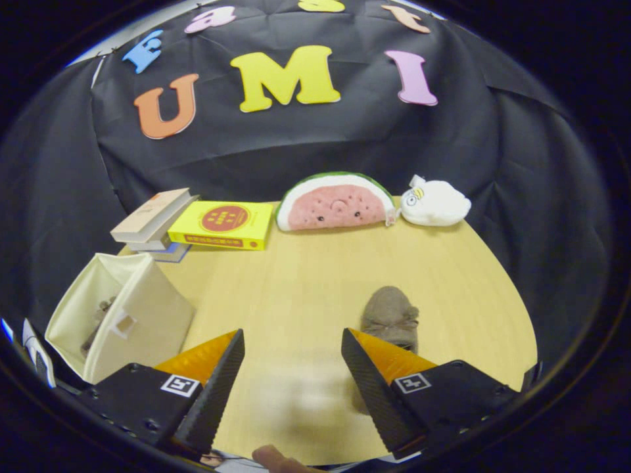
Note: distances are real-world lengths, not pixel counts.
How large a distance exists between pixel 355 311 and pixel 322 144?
0.642m

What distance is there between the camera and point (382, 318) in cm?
26.3

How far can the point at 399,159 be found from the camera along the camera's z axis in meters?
0.735

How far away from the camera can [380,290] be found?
32.3 centimetres

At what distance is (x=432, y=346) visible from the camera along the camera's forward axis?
26.1 cm

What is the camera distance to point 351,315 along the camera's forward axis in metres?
0.333

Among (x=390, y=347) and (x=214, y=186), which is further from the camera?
(x=214, y=186)

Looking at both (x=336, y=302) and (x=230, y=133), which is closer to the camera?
(x=336, y=302)

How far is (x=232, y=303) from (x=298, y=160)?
2.006 feet

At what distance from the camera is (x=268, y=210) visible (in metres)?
0.582

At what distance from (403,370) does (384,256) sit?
0.398 meters

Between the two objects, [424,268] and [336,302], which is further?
[424,268]

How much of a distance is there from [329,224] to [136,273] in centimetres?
43.6

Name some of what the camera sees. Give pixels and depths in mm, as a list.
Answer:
- table [298,282]: 405 mm
- storage box [134,315]: 177 mm

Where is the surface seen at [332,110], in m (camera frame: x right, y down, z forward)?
(0.073, -0.516, 0.624)

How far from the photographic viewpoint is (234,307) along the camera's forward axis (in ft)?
1.126

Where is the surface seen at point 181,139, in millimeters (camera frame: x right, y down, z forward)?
(-540, -466, 651)

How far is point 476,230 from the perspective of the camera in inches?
35.48
